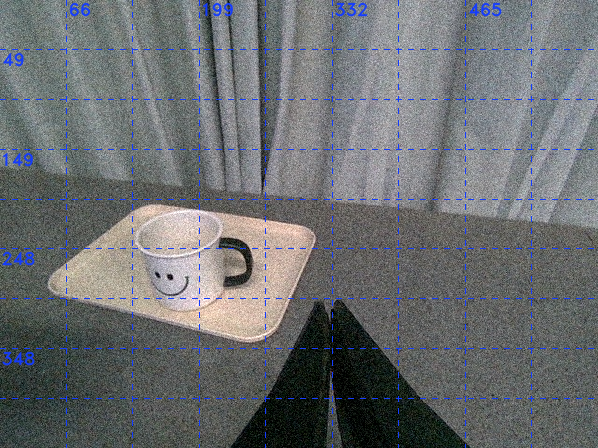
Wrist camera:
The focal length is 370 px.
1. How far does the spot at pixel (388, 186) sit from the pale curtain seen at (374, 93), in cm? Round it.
Straight line: 16 cm.
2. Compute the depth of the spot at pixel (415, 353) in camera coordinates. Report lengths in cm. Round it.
I'd estimate 38 cm.
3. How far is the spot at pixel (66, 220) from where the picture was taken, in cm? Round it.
61 cm from the camera.
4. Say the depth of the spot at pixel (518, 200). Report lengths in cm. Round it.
Estimated at 56 cm.
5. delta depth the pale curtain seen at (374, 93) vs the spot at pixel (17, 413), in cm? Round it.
Roughly 19 cm farther from the camera.
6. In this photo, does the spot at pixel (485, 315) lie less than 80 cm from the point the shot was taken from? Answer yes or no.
Yes
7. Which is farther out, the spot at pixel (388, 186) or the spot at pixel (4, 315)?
My answer is the spot at pixel (388, 186).
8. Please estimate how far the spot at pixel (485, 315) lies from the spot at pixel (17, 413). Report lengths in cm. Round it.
Approximately 47 cm.
